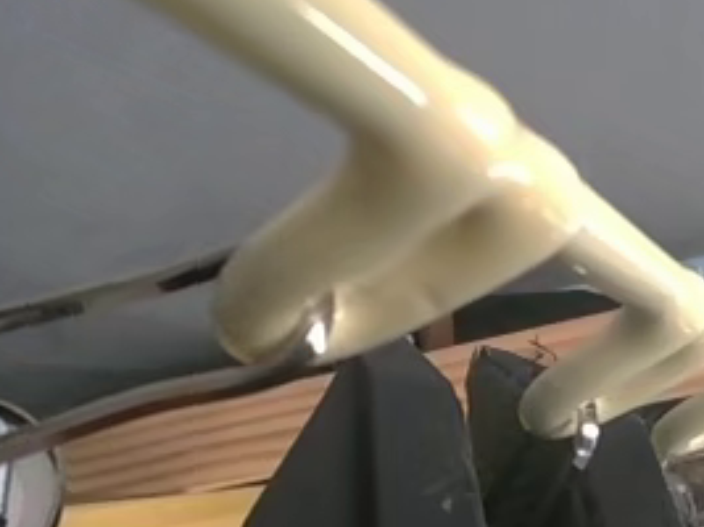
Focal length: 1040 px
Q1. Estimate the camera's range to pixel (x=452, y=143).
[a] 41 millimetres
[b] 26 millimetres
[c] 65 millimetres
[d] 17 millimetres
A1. [c] 65 millimetres

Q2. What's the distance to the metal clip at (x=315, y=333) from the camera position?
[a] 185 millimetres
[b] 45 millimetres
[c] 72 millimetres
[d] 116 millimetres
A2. [c] 72 millimetres

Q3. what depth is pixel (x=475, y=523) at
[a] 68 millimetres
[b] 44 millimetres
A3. [a] 68 millimetres

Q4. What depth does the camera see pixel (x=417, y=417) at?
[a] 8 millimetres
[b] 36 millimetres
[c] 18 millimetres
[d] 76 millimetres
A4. [d] 76 millimetres

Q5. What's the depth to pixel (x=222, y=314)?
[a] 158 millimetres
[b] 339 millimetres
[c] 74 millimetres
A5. [c] 74 millimetres

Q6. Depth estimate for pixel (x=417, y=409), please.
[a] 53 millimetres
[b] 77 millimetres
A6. [b] 77 millimetres

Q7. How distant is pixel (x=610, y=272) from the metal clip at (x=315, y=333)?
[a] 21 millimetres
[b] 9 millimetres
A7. [a] 21 millimetres

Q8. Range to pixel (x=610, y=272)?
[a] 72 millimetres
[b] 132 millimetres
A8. [a] 72 millimetres

